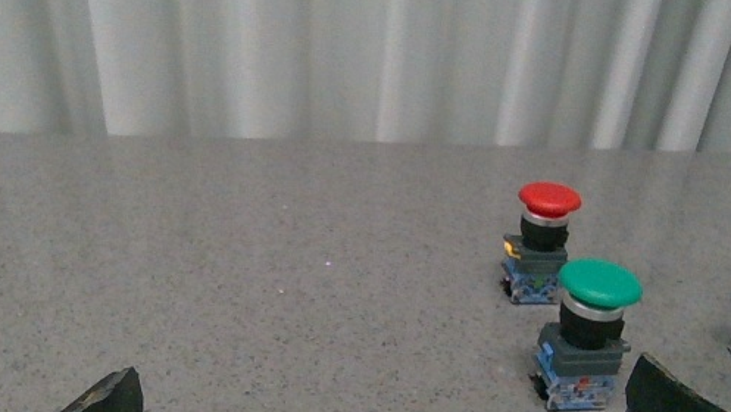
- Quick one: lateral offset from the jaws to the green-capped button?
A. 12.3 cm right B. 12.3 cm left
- A. 12.3 cm right
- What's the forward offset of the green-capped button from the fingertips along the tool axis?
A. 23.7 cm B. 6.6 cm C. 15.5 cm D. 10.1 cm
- C. 15.5 cm
